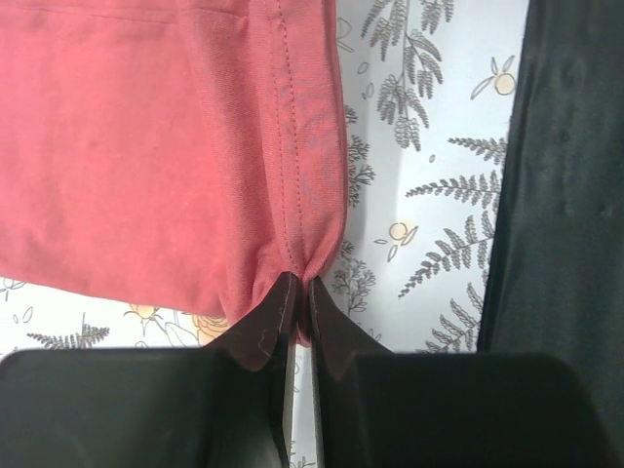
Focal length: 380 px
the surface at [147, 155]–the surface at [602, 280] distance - 0.200 meters
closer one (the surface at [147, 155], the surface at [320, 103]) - the surface at [320, 103]
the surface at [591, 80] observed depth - 0.148 meters
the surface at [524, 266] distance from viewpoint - 0.155 meters
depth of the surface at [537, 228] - 0.153 meters
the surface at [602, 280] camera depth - 0.149 meters
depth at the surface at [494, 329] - 0.157 meters
